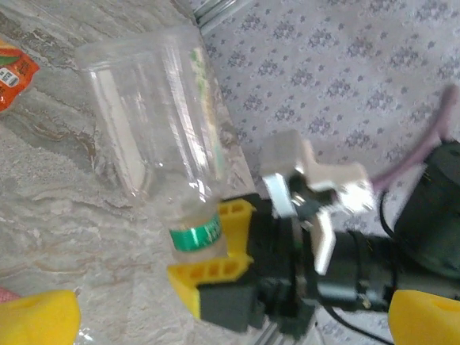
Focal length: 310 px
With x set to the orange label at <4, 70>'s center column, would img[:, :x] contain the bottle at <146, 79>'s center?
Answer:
no
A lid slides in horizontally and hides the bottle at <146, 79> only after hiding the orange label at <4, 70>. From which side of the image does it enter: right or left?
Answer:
left
